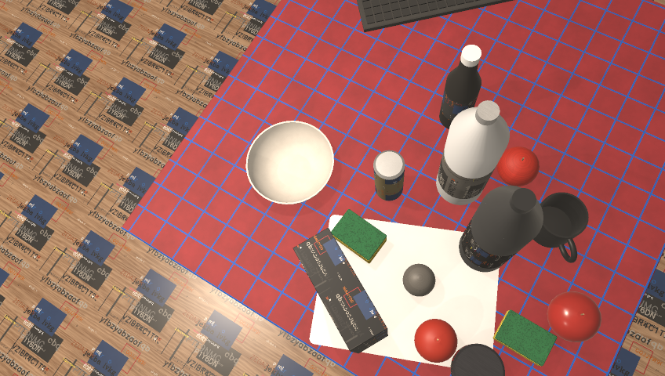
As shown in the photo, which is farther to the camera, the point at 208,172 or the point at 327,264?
the point at 208,172

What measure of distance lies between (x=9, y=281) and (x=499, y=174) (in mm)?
1667

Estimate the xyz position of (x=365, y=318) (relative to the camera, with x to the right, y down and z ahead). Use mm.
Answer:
(45, 179, 741)

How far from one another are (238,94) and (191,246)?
32.9cm

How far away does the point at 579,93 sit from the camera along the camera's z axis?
3.451ft

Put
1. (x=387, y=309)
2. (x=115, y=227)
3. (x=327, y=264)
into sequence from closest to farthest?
(x=327, y=264), (x=387, y=309), (x=115, y=227)

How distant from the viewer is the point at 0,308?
179.9 centimetres

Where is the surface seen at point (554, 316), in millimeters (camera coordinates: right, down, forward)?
(361, 209, 879)

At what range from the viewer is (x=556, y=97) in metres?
1.054

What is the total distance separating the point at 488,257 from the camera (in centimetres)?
84.6

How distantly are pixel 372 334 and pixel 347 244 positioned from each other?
0.836ft

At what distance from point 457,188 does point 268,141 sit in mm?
375

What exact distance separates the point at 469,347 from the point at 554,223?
278 mm

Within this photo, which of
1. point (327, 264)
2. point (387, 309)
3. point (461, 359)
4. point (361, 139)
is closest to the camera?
point (327, 264)

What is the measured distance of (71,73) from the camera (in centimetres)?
205.7

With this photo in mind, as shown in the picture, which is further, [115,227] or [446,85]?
[115,227]

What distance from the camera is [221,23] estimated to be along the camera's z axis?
6.753 feet

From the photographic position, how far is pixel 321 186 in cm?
101.5

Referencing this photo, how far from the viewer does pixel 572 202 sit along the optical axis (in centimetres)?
93.0

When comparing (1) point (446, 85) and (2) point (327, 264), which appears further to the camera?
(1) point (446, 85)

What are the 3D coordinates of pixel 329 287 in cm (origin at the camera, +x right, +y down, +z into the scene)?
(-0.4, 14.0, 75.9)

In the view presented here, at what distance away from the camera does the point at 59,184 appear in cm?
191.8

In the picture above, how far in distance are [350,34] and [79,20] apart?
4.823ft
